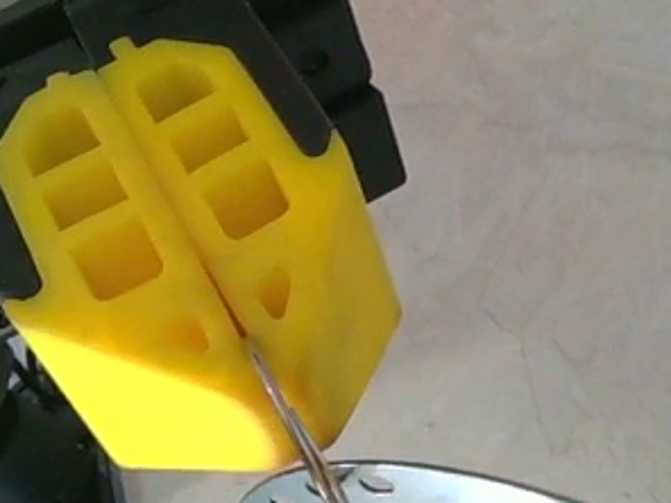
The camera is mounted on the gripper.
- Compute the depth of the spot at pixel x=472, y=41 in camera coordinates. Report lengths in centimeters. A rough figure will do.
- 57 centimeters
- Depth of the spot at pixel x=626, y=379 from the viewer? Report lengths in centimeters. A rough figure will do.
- 39 centimeters
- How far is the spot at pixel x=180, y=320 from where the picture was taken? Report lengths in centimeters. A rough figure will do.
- 11 centimeters
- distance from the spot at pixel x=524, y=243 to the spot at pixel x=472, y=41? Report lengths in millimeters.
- 174 millimeters
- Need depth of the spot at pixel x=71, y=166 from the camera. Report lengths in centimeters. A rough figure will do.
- 12 centimeters
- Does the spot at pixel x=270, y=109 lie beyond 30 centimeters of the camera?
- Nope
